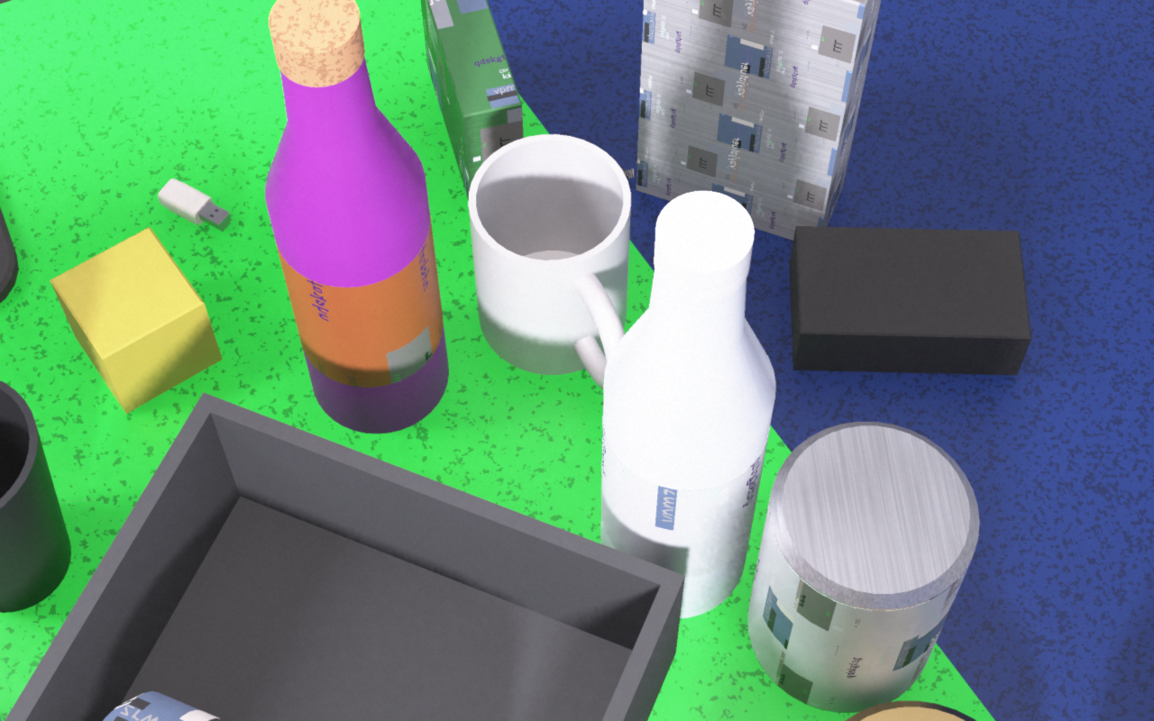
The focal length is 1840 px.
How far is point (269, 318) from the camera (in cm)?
82.0
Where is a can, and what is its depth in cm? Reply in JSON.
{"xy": [859, 564], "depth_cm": 63.8}
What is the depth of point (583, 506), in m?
0.772
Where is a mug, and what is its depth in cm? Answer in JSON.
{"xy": [551, 222], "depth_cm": 81.4}
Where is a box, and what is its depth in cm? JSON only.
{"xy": [471, 81], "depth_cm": 79.9}
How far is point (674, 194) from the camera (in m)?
0.846
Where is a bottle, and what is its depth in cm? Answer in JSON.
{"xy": [352, 229], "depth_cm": 66.6}
